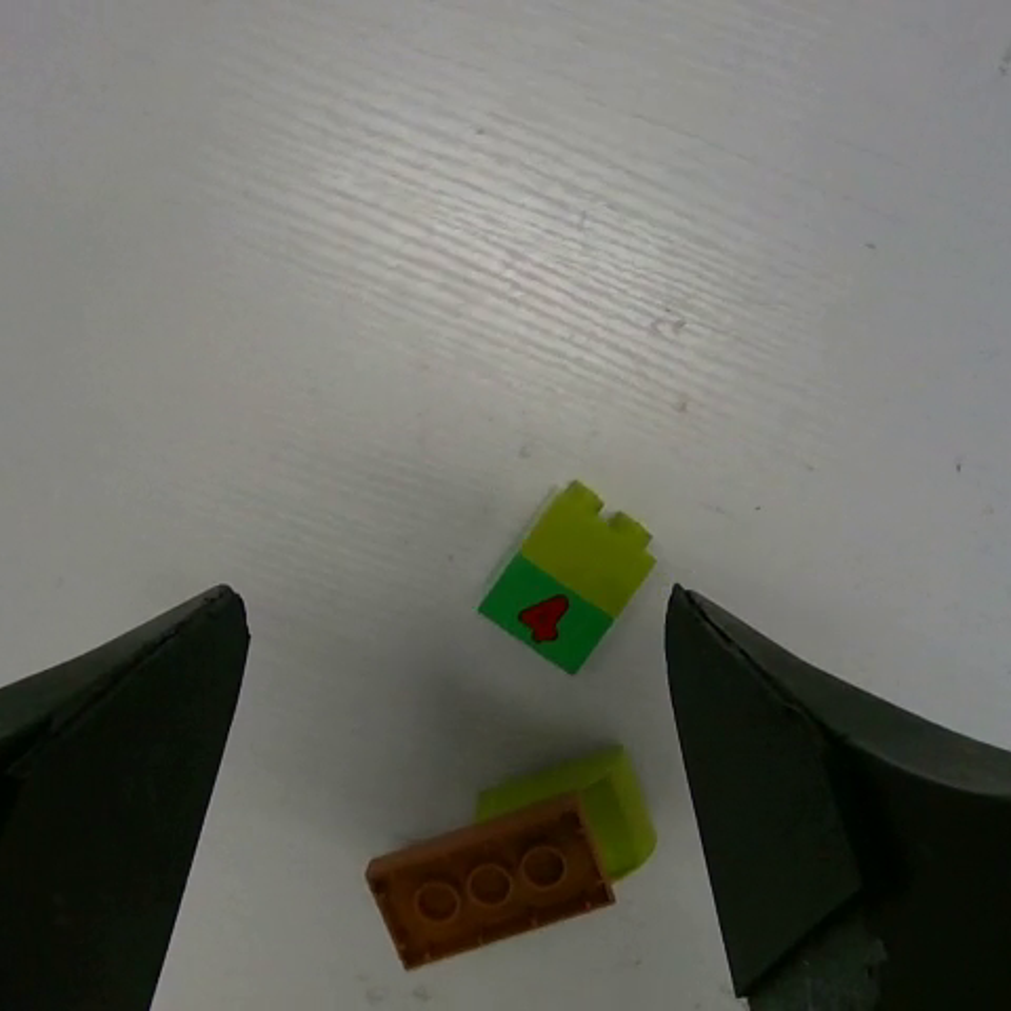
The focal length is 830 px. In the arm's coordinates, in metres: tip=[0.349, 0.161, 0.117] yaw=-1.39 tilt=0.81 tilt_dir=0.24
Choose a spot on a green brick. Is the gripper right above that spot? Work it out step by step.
Green brick: pixel (523, 588)
Spot straight below the gripper: (489, 546)
Gap right in the image ≈ 0.011 m
Gap up in the image ≈ -0.008 m
Image right, in the arm's axes = (cos(yaw), sin(yaw)) = (cos(-1.39), sin(-1.39)) = (0.180, -0.984)
Image up, in the arm's axes = (-sin(yaw), cos(yaw)) = (0.984, 0.180)
Move = gap right × image right + gap up × image up = 0.011 × (0.180, -0.984) + (-0.008) × (0.984, 0.180) = (-0.006, -0.012) m
New position = tip + move = (0.349, 0.161) + (-0.006, -0.012) = (0.343, 0.149) m
Length of the move = √((-0.006)² + (-0.012)²) = 0.013 m
Lined up (within 0.02 m)? 0.013 < 0.02, so yes
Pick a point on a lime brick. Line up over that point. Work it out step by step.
Lime brick: pixel (595, 552)
Spot straight below the gripper: (489, 546)
Gap right in the image ≈ 0.030 m
Gap up in the image ≈ 0.002 m
Image right, in the arm's axes = (cos(yaw), sin(yaw)) = (cos(-1.39), sin(-1.39)) = (0.180, -0.984)
Image up, in the arm's axes = (-sin(yaw), cos(yaw)) = (0.984, 0.180)
Move = gap right × image right + gap up × image up = 0.030 × (0.180, -0.984) + 0.002 × (0.984, 0.180) = (0.007, -0.029) m
New position = tip + move = (0.349, 0.161) + (0.007, -0.029) = (0.356, 0.132) m
Length of the move = √(0.007² + (-0.029)²) = 0.030 m
Already lined up (within 0.02 m)? 0.030 ≥ 0.02, so no
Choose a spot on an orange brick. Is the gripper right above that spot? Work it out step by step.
Orange brick: pixel (485, 883)
Spot straight below the gripper: (489, 546)
Gap right in the image ≈ 0.002 m
Gap up in the image ≈ -0.095 m
Image right, in the arm's axes = (cos(yaw), sin(yaw)) = (cos(-1.39), sin(-1.39)) = (0.180, -0.984)
Image up, in the arm's axes = (-sin(yaw), cos(yaw)) = (0.984, 0.180)
Move = gap right × image right + gap up × image up = 0.002 × (0.180, -0.984) + (-0.095) × (0.984, 0.180) = (-0.093, -0.019) m
New position = tip + move = (0.349, 0.161) + (-0.093, -0.019) = (0.256, 0.142) m
Length of the move = √((-0.093)² + (-0.019)²) = 0.095 m
Lined up (within 0.02 m)? 0.095 ≥ 0.02, so no
